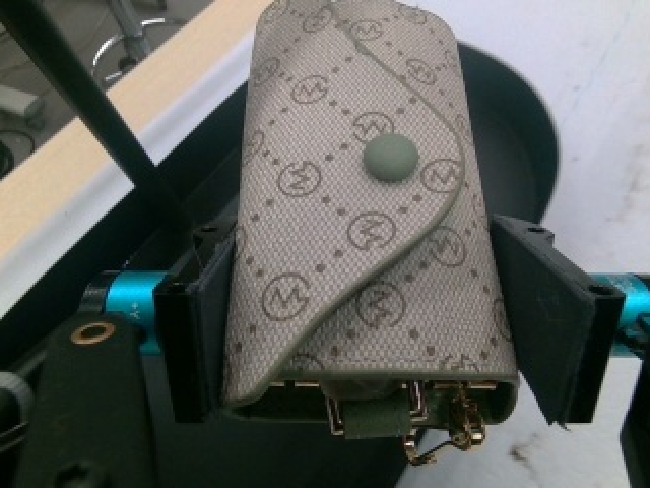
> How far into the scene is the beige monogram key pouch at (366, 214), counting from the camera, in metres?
about 0.077 metres
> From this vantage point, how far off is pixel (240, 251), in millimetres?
about 81 millimetres
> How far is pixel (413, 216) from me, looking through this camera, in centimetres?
about 7.6 centimetres
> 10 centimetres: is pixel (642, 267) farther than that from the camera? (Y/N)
Y
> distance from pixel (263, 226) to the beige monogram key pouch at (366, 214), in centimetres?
about 1.9 centimetres
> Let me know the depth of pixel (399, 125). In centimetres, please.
about 8.4 centimetres
